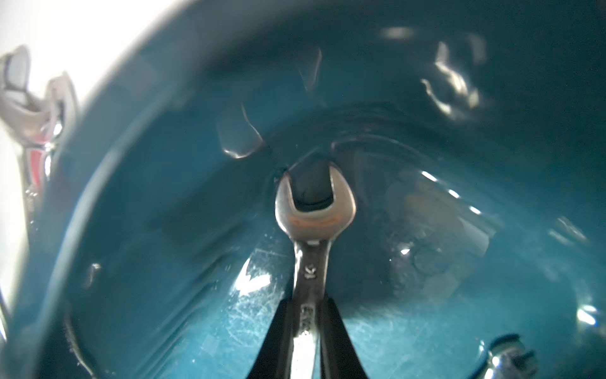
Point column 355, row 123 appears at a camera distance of 76 millimetres.
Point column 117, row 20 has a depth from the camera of 74 millimetres.
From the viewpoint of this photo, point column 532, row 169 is 73 millimetres away.
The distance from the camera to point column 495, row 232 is 79 millimetres.
